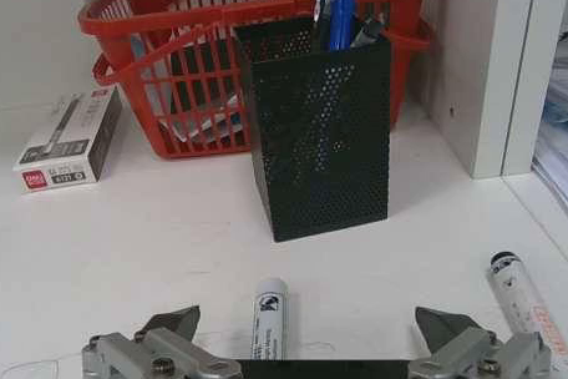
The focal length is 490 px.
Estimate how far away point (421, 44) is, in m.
0.330
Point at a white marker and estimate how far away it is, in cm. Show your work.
Pixel: (267, 318)
Opposite edges: (254, 318), (288, 320)
Apparent size = √((288 - 254)² + (320 - 318)²) = 34 px
Physical size ≈ 1.7 cm
Distance from the camera = focal length × physical size / apparent size = 490 × 1.7 / 34 = 24.5 cm
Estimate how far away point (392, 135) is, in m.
0.385
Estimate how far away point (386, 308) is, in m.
0.242
